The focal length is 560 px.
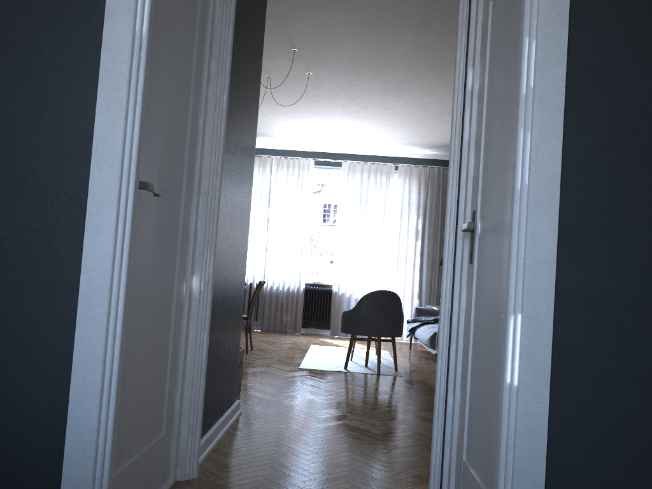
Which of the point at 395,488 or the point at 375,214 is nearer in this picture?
the point at 395,488

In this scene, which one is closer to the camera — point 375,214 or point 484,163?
point 484,163

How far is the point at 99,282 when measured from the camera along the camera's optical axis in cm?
141

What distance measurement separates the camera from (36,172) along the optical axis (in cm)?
146

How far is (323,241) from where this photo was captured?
9.33 metres

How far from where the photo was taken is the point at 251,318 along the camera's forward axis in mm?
6352

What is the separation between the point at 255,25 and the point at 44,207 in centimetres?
221

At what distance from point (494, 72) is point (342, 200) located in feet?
22.6

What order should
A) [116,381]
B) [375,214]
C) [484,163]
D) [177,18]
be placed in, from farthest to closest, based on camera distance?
[375,214] > [484,163] > [177,18] > [116,381]

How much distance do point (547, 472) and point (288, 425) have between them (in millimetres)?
2127

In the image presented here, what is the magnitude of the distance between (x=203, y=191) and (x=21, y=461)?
1.25 meters

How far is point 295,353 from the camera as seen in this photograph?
654 cm

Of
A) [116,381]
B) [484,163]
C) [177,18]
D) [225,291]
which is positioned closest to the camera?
[116,381]

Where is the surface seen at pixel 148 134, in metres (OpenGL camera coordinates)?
(-0.56, 0.38, -1.79)

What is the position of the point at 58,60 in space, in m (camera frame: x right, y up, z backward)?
(-0.70, 0.51, -1.48)

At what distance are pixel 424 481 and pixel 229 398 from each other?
1280 mm

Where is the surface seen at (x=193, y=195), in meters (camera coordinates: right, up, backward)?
(-0.54, 0.24, -2.31)

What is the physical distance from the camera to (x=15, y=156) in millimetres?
1469

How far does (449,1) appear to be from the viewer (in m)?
4.21

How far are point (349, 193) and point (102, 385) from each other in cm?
774

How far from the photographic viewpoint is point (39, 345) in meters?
1.44

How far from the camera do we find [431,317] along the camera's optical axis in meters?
7.27

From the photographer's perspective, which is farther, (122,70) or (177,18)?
(177,18)
